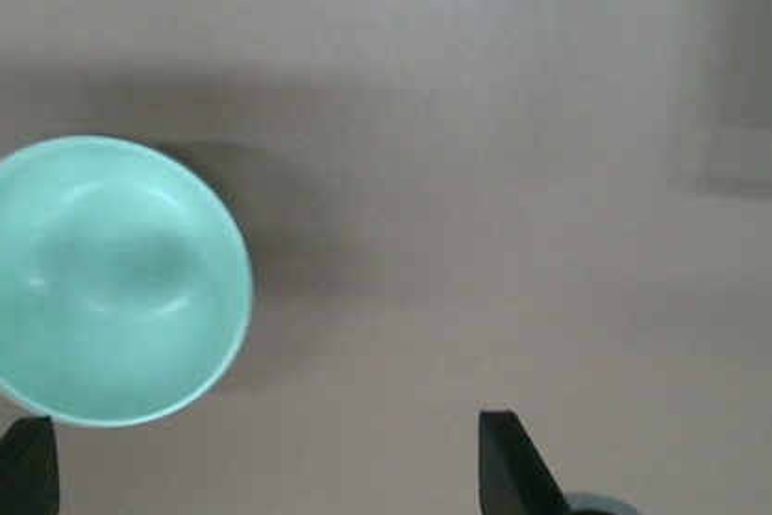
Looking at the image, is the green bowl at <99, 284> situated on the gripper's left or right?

Pretty sure it's left.

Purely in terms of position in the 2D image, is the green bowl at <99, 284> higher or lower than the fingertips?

The green bowl at <99, 284> is higher in the 2D image.

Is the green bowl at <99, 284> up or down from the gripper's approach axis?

Move the gripper down.

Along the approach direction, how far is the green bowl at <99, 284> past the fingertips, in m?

The green bowl at <99, 284> is 0.200m ahead.

